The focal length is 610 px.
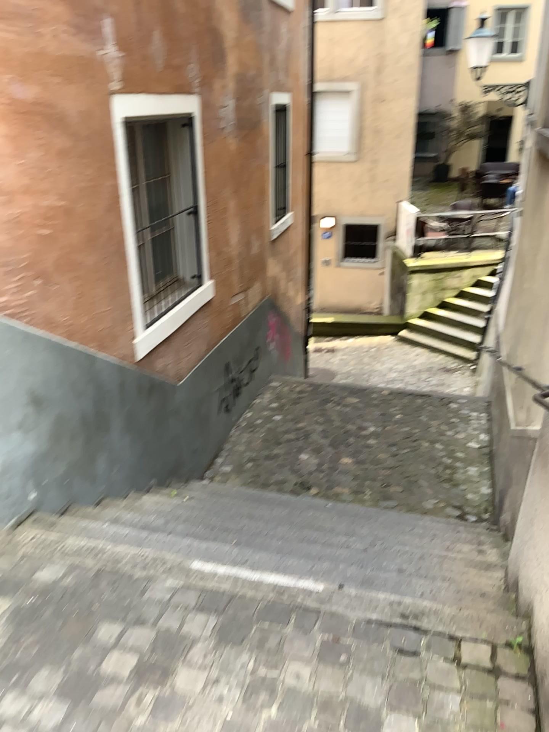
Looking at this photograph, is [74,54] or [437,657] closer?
[437,657]

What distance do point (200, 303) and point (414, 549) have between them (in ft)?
8.56

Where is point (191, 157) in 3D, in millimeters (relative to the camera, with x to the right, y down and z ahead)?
(-600, -1473, 4480)

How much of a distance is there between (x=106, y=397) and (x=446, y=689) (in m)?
2.35

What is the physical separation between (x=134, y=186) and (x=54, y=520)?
1946 millimetres

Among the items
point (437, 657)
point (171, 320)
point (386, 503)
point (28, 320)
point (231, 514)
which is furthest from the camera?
point (386, 503)

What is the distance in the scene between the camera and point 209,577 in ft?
7.37

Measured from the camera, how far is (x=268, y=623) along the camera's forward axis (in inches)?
77.7

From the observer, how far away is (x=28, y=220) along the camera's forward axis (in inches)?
103

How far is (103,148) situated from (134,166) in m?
0.40

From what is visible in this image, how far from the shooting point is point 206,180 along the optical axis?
4727 millimetres

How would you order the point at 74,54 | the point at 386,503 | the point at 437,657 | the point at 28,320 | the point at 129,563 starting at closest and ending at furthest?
the point at 437,657 → the point at 129,563 → the point at 28,320 → the point at 74,54 → the point at 386,503

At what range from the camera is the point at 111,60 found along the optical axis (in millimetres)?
3189

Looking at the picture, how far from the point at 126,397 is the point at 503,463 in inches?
99.7

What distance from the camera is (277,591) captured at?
2152 millimetres

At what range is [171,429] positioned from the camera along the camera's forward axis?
452cm

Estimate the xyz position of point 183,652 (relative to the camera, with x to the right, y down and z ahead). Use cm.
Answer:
(-27, 89, 185)

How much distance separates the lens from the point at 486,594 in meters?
2.32

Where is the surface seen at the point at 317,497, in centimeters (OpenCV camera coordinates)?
(34, 108, 472)

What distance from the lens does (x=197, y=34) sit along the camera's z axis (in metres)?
4.34

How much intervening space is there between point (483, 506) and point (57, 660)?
3458 millimetres

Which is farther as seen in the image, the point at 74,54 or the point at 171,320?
the point at 171,320

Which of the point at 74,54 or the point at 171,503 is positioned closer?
the point at 74,54
